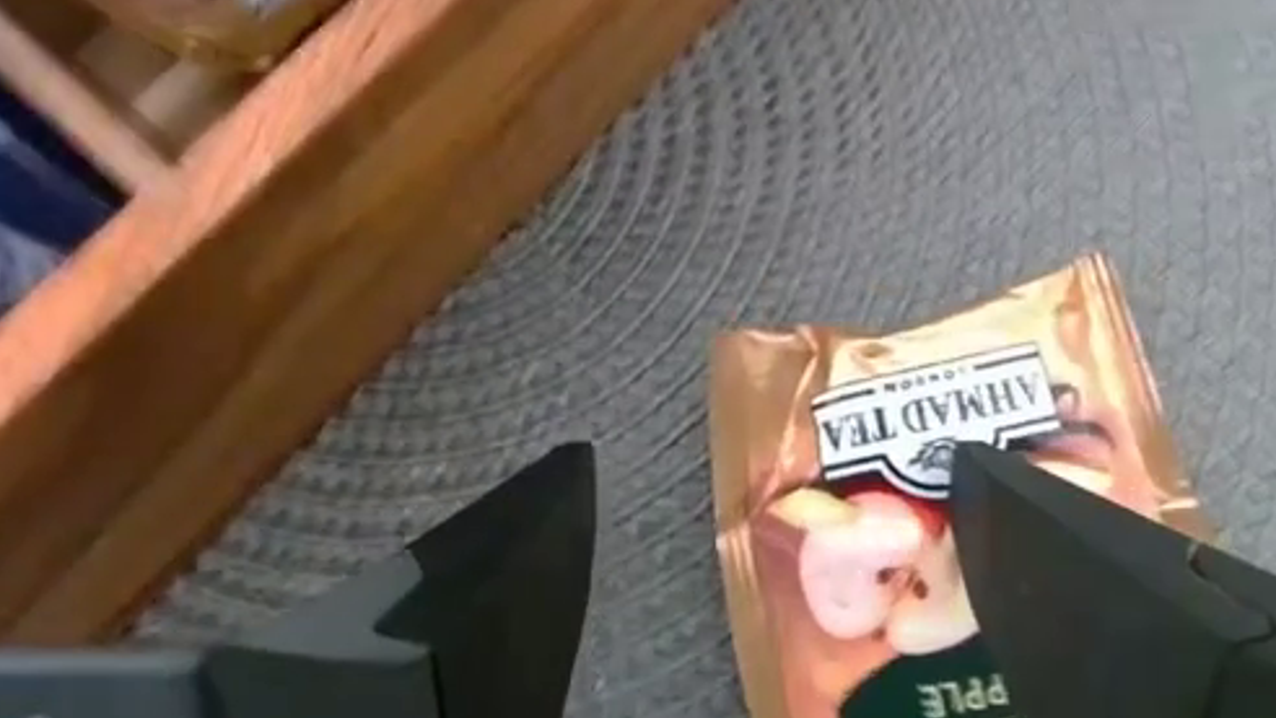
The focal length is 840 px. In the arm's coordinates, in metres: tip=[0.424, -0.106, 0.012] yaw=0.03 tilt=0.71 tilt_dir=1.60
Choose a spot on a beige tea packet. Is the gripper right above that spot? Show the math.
Beige tea packet: at (955, 449)
Where the gripper would land: (776, 493)
Offset right in the image ≈ 0.021 m
Offset up in the image ≈ 0.003 m
Image right, in the arm's axes = (cos(yaw), sin(yaw)) = (cos(0.03), sin(0.03)) = (1.000, 0.030)
Image up, in the arm's axes = (-sin(yaw), cos(yaw)) = (-0.030, 1.000)
Move = offset right × image right + offset up × image up = 0.021 × (1.000, 0.030) + 0.003 × (-0.030, 1.000) = (0.021, 0.004) m
Goal = tip + move = (0.424, -0.106) + (0.021, 0.004) = (0.445, -0.102) m
Distance to move = √(0.021² + 0.004²) = 0.021 m
Lined up (within 0.02 m)? 0.021 ≥ 0.02, so no
